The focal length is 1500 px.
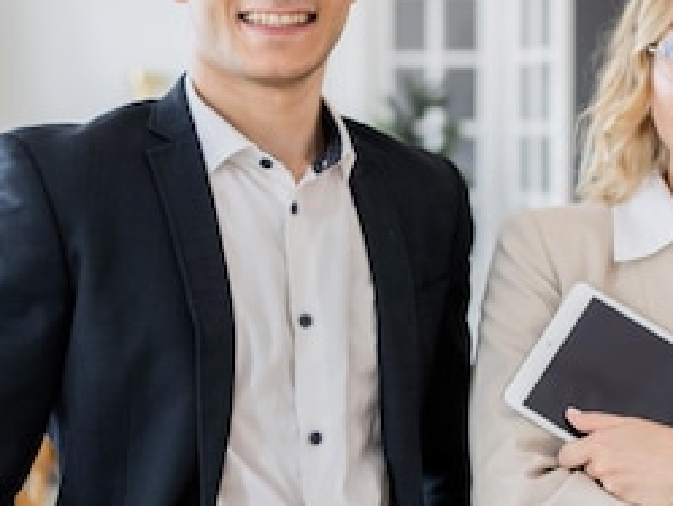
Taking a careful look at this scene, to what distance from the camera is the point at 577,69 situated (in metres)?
8.58

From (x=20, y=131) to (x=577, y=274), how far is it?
69 centimetres

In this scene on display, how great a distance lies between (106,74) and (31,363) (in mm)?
7443

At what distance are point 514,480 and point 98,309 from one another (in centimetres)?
53

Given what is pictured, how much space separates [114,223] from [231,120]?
0.21 meters

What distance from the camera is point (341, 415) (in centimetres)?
171

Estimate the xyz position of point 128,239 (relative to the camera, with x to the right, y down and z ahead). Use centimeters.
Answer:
(-22, -1, 164)

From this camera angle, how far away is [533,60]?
28.0 ft

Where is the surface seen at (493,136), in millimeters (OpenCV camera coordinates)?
(922, -683, 8796)

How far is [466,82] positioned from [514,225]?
6982 millimetres

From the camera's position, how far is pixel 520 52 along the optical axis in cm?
866

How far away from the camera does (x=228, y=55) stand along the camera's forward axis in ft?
5.55

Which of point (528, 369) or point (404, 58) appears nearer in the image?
point (528, 369)

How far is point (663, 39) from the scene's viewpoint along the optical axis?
185 centimetres

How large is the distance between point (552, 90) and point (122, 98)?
8.17ft

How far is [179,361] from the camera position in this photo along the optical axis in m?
1.62

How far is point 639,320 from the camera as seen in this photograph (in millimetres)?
1777

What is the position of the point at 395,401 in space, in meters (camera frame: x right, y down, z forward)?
(0.07, 0.17, 1.75)

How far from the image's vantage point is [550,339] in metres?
1.80

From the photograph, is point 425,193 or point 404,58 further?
point 404,58

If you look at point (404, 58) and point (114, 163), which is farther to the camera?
point (404, 58)
